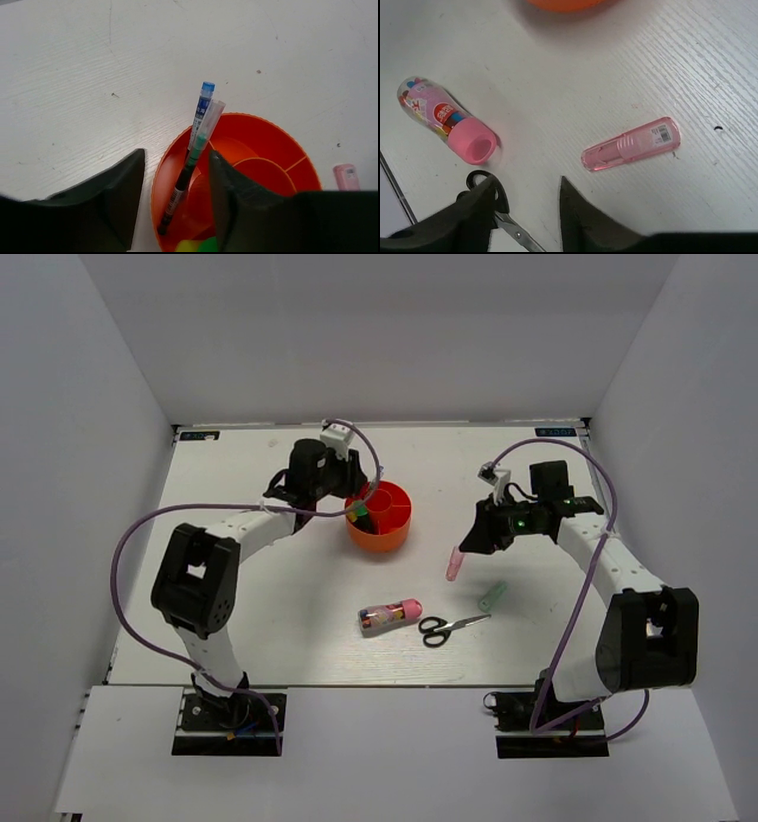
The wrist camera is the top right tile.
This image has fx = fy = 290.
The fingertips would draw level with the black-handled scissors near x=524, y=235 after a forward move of 1.6 inches.
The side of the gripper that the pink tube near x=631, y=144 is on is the right.
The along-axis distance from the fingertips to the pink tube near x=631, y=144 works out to 2.9 inches.
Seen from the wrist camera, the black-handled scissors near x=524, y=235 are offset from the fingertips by 0.4 inches to the left.
